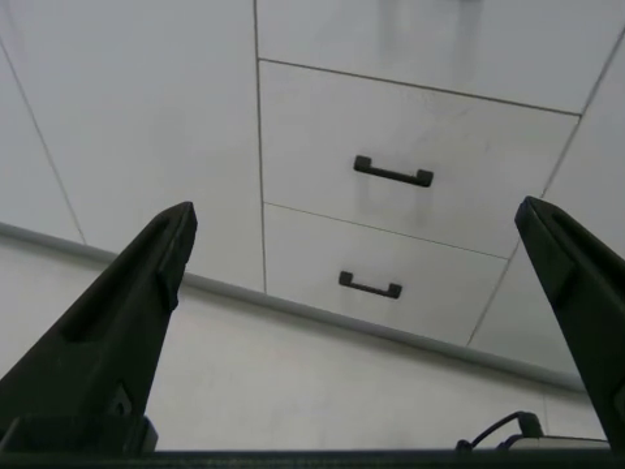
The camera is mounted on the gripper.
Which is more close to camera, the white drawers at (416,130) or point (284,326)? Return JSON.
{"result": "white drawers at (416,130)"}
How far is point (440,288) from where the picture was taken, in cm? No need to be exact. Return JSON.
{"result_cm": 65}
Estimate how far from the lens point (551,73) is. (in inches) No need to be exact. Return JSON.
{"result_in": 17}
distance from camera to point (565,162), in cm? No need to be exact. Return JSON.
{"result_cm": 48}
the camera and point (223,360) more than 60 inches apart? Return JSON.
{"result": false}
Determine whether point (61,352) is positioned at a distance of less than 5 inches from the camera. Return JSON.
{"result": true}
